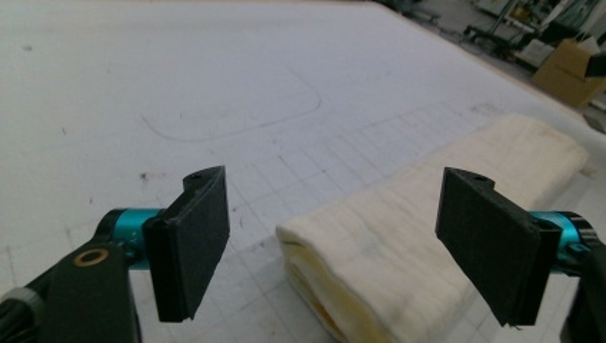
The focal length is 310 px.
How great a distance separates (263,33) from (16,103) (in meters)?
0.24

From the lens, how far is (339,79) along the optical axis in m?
0.31

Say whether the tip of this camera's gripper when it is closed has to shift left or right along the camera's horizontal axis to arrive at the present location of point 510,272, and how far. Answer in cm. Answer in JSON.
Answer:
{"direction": "right", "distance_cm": 3.7}

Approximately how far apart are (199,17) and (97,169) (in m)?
0.24

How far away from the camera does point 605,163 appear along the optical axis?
0.33m

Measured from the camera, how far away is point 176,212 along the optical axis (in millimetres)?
70

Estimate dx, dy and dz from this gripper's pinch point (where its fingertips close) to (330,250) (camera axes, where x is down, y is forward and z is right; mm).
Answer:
(25, 15, 2)

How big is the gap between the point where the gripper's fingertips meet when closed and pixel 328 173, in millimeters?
93

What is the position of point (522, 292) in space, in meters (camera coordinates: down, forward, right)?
(0.026, 0.065, 0.046)

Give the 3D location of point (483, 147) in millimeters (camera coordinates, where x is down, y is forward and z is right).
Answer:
(-18, 236, 138)

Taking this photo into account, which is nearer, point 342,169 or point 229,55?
point 342,169

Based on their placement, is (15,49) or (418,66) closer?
(15,49)

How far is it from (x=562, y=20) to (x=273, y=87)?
12.521 ft

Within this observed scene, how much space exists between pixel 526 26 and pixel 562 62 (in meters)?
1.05

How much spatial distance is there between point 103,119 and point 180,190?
0.08 meters

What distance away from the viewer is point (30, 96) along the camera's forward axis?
190mm

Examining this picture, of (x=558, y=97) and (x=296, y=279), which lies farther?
(x=558, y=97)

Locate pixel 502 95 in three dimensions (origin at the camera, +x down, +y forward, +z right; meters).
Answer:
(-0.100, 0.400, 0.258)

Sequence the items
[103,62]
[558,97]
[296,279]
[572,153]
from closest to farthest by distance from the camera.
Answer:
[296,279], [103,62], [572,153], [558,97]

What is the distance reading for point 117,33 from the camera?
0.885 feet

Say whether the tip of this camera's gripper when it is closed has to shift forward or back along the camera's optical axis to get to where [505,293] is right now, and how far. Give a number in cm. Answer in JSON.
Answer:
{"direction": "back", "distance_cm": 4.4}

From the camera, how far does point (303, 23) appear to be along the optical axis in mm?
401

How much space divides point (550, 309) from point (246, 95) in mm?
243

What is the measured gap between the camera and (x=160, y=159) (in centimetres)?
17.9

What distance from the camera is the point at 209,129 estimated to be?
0.686 feet

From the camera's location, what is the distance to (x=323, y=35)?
390 millimetres

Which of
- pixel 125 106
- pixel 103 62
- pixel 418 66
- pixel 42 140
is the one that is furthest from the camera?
pixel 418 66
